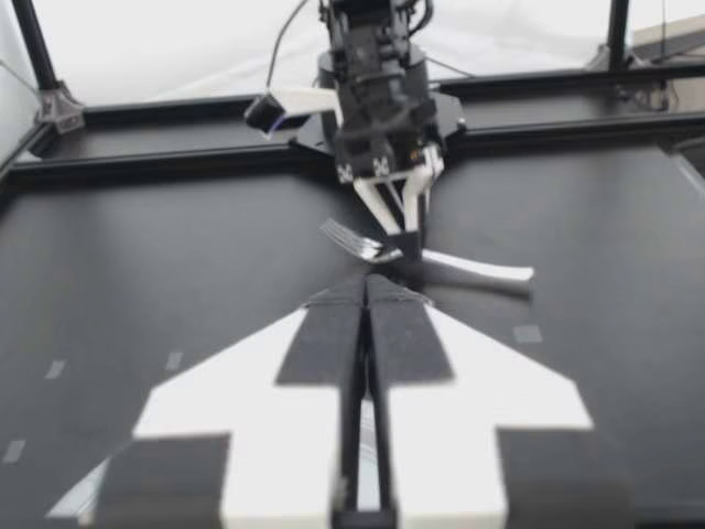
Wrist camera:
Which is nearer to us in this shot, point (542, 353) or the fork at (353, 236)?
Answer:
Point (542, 353)
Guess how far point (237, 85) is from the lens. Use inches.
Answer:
39.8 inches
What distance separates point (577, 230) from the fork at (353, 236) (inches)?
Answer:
7.7 inches
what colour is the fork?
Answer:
silver
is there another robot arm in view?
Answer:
yes, there's one at the far side of the table.
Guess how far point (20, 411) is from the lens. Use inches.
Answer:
18.9 inches
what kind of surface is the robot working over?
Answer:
a dark, flat tabletop
